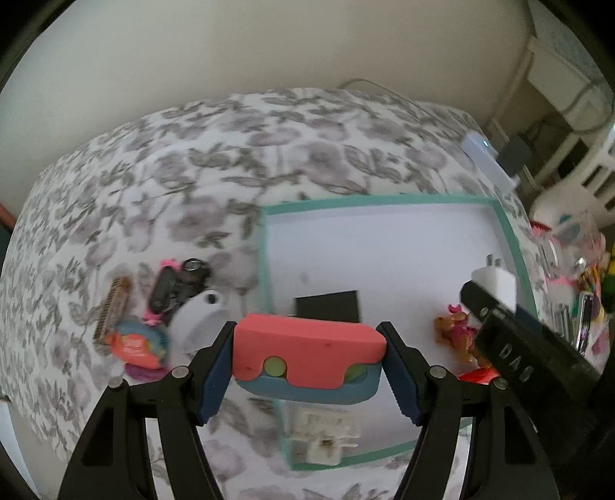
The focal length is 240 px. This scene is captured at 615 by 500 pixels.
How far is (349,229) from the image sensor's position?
0.769 feet

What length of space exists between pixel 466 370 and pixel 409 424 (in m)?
0.08

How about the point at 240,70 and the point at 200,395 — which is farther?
the point at 240,70

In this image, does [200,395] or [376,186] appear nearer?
[200,395]

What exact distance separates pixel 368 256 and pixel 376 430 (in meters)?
0.17

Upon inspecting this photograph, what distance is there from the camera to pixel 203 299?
0.17 metres

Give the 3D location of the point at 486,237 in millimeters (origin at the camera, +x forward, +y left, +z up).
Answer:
(233, -226, 33)

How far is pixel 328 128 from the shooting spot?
0.973 ft

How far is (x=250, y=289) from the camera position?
0.22 meters

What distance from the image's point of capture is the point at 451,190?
10.23 inches

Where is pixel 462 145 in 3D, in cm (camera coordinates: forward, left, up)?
(28.9, -25.6, 19.6)

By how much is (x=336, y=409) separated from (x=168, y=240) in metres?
0.25

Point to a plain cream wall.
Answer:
[231,46]

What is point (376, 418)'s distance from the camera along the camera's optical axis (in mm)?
170

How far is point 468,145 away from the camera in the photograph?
27.9 cm

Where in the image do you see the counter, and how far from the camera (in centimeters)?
[269,154], 27.1 centimeters

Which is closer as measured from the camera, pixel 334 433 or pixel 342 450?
pixel 334 433

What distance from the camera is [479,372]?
0.16m

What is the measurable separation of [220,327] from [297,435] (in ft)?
0.39
